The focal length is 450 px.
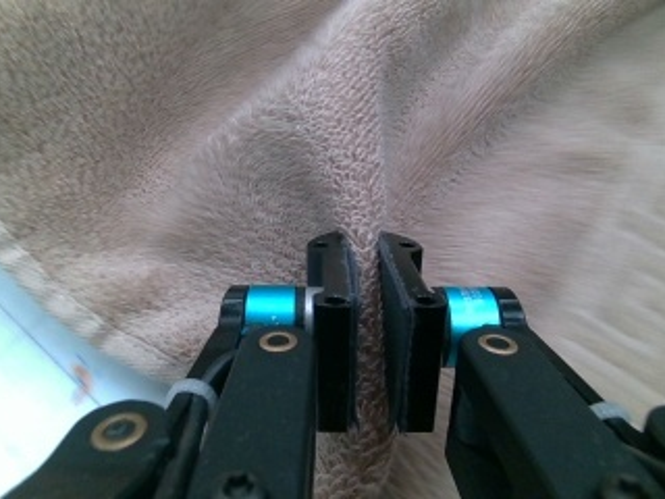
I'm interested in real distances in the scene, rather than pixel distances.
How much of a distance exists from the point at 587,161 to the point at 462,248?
0.069 m

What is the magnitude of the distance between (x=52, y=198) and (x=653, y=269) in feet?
0.593

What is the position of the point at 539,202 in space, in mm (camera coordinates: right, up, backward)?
(67, 15, -149)

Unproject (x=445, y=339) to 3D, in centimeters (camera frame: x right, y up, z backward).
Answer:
(2.0, -1.6, -8.0)

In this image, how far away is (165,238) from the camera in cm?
12.0

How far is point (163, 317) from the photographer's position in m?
0.102

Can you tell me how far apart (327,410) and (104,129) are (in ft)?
0.368

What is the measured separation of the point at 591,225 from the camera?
142mm

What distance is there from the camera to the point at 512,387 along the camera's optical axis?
2.43 inches

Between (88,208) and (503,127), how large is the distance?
0.144 metres

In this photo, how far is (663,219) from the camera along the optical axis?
0.154 meters

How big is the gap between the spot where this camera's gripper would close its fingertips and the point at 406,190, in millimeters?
44

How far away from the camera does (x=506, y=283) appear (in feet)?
0.408

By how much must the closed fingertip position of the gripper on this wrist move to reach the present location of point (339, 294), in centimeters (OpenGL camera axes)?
(-0.5, -0.2, 3.2)

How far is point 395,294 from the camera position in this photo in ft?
0.278

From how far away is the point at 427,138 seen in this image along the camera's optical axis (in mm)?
154

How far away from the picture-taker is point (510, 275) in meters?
0.127

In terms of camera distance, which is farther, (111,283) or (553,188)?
(553,188)

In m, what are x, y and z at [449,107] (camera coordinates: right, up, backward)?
(0.042, 0.051, -0.162)

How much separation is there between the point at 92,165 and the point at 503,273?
125 millimetres

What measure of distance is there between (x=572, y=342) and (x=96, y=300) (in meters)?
0.126

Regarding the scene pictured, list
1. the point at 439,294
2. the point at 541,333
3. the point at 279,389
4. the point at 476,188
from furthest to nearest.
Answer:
1. the point at 476,188
2. the point at 541,333
3. the point at 439,294
4. the point at 279,389

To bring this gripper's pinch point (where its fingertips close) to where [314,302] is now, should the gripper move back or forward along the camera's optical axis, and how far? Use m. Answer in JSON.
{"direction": "back", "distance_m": 0.035}

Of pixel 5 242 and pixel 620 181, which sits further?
pixel 620 181

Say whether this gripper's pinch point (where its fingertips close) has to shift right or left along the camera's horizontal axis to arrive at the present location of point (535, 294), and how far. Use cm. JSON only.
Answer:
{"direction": "right", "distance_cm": 4.8}

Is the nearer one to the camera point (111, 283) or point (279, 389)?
point (279, 389)

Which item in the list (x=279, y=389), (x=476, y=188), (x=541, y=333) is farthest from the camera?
(x=476, y=188)
